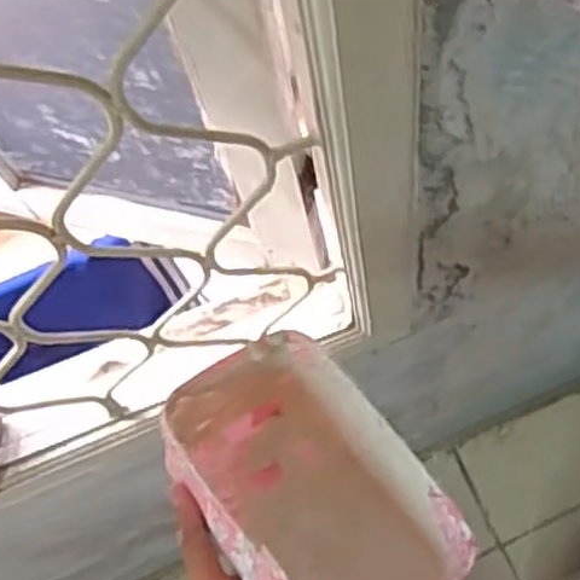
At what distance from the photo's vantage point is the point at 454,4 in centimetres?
44.8

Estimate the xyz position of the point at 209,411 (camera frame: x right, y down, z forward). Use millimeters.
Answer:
(-51, 80, 588)

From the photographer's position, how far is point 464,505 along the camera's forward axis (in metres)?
1.582

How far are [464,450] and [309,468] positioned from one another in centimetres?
112.5

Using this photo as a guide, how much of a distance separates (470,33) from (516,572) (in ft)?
4.174

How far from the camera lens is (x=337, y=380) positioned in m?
0.546

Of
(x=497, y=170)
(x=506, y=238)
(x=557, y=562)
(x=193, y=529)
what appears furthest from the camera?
(x=557, y=562)

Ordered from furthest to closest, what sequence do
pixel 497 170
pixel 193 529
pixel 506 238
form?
pixel 506 238
pixel 497 170
pixel 193 529

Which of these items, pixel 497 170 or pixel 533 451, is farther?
pixel 533 451

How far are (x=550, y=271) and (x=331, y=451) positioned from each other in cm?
49.4

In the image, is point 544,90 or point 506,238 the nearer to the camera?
point 544,90

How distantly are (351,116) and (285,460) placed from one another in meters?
0.233

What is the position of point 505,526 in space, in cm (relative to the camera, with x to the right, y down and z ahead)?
(39.8, 43.2, 157.2)

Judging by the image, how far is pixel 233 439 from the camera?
1.931ft

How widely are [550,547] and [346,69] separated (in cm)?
127.5

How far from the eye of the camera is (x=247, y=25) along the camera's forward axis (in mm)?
542

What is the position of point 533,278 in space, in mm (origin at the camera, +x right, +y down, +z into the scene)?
(282, -13, 970)

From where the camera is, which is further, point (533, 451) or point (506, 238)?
point (533, 451)

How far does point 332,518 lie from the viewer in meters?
0.574

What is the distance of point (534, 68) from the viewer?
543mm

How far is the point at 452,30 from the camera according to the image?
47.1cm

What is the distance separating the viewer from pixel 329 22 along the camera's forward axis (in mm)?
431

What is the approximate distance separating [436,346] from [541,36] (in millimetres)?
599
